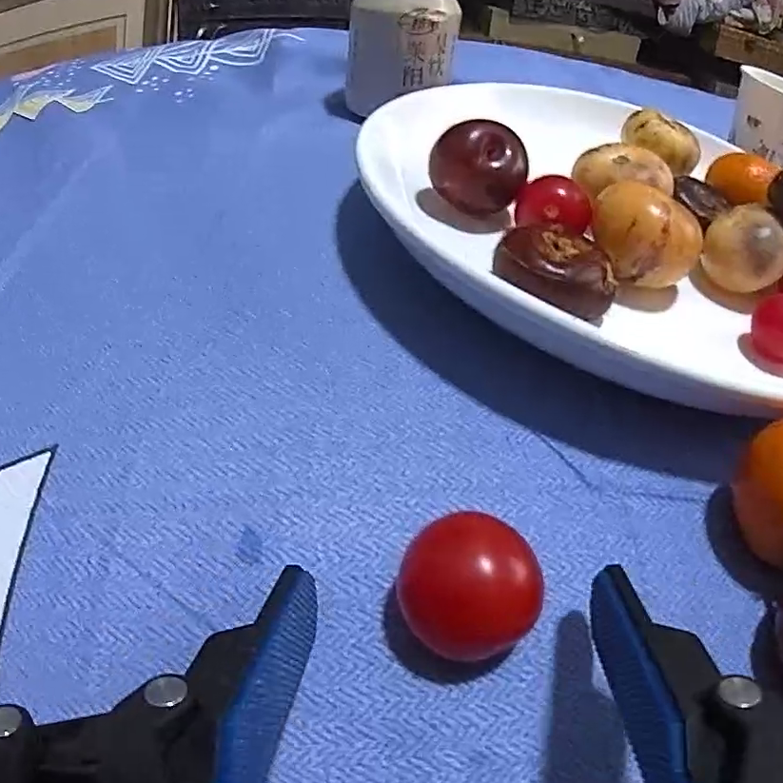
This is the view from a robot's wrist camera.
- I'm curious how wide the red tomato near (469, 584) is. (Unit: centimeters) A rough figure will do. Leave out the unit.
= 3
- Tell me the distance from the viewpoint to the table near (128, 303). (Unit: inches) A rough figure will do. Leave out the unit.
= 7
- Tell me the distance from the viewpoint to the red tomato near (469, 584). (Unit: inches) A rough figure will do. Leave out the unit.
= 4
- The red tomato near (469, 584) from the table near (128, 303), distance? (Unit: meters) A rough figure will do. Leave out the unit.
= 0.16
